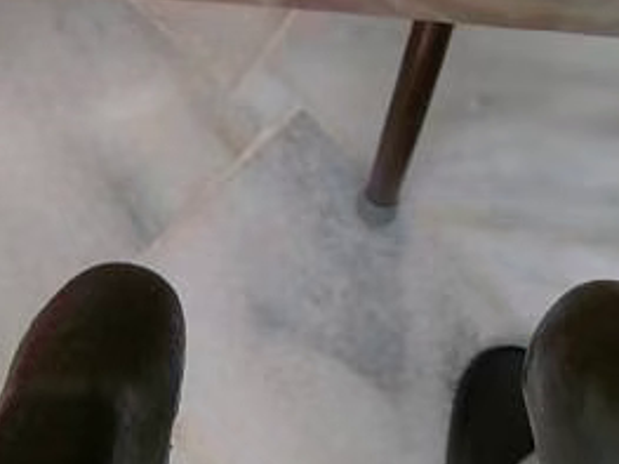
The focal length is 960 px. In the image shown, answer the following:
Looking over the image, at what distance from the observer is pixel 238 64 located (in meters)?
0.669

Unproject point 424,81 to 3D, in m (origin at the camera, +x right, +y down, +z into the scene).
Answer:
(0.061, -0.080, 0.515)

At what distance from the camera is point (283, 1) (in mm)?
385

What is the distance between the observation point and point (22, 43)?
0.678 m

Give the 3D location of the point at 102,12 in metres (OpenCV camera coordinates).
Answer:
(-0.147, -0.154, 0.676)

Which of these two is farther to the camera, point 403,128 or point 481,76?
point 481,76

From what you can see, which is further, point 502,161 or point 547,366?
point 502,161

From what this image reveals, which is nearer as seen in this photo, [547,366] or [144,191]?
[547,366]

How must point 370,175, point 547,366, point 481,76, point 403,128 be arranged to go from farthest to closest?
1. point 481,76
2. point 370,175
3. point 403,128
4. point 547,366

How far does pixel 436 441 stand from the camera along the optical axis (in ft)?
2.103

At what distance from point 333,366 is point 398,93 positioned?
210mm

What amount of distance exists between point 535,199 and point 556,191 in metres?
0.015

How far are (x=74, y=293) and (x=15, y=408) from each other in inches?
0.98

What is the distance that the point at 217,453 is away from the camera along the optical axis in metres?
0.647

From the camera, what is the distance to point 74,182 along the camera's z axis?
0.668 metres

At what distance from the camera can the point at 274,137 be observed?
66.4 cm

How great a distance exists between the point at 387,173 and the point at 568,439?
1.621 ft

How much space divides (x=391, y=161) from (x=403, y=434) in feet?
0.634

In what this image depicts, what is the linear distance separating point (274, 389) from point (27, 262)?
0.195 m

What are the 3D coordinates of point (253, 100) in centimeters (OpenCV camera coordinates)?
(-4.0, -9.1, 66.7)

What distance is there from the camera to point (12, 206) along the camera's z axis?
668mm

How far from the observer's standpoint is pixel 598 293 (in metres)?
0.101

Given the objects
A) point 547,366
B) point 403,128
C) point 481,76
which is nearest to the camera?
point 547,366
